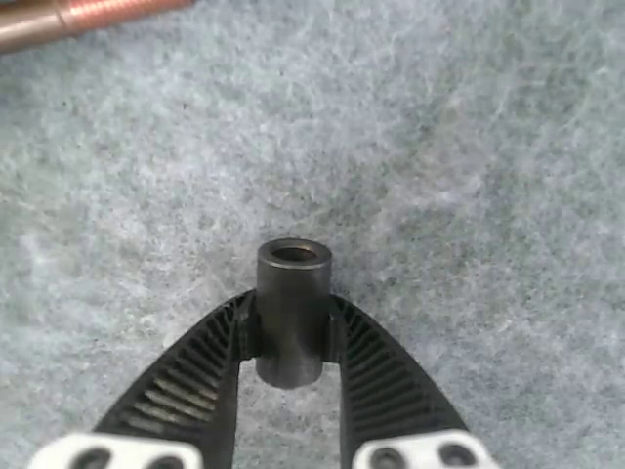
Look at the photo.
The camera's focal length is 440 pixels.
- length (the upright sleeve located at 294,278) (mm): 40
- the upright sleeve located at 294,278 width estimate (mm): 18
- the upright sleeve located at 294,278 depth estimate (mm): 106
